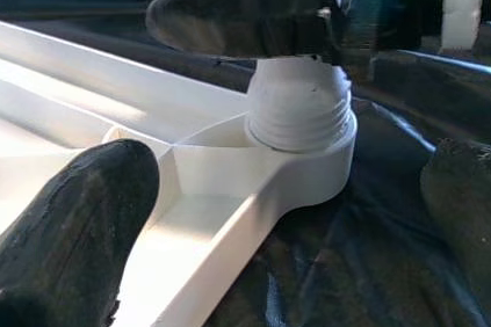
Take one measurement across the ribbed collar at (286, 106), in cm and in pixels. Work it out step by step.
True size ≈ 4.7 cm
Edge pixels: (248, 108), (350, 103)
Apparent size = √((350 − 248)² + (108 − 103)²) = 102 px
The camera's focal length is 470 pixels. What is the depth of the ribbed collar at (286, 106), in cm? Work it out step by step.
Depth = focal length × true size / apparent size = 470 × 4.7 / 102 = 21.7 cm
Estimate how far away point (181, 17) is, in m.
0.17
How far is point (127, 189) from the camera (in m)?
0.09
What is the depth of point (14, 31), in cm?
33.1
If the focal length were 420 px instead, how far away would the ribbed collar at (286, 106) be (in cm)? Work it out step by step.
Depth = focal length × true size / apparent size = 420 × 4.7 / 102 = 19.4 cm
